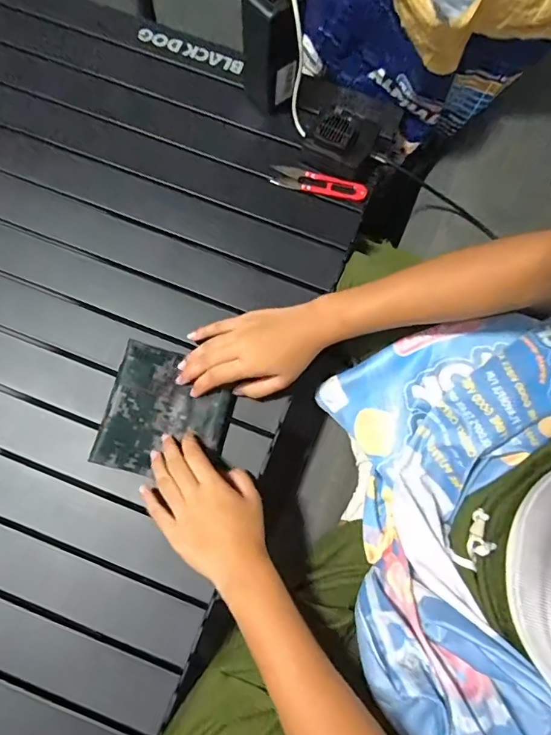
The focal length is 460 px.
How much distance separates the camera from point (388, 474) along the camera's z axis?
0.501 meters

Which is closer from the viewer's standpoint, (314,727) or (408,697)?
(314,727)

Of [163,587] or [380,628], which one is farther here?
[163,587]

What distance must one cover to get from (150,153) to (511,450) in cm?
53.2

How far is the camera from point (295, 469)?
720mm

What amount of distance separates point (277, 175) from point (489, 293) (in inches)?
12.20

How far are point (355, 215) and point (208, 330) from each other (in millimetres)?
243

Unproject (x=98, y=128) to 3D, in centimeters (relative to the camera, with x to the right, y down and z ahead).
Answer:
(-22.1, -29.8, 57.6)

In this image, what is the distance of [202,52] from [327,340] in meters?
0.452

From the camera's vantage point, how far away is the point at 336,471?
1.872ft

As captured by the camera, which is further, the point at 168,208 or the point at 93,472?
the point at 168,208

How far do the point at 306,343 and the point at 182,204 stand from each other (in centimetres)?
24.2

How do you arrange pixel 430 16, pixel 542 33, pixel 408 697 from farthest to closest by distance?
pixel 542 33, pixel 430 16, pixel 408 697

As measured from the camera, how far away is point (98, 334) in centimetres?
51.3

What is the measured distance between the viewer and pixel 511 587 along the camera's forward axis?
0.370 metres

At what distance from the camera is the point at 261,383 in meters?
0.471

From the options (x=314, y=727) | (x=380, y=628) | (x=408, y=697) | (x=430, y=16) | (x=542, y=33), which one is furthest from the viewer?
(x=542, y=33)

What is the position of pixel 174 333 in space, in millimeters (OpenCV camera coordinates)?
(-113, -38, 518)

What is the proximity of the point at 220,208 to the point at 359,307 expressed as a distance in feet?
0.735

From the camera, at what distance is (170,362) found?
495 millimetres

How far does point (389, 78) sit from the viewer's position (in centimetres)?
59.0

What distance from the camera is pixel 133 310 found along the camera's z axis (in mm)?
529

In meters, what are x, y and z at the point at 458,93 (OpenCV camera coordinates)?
(0.246, -0.367, 0.619)
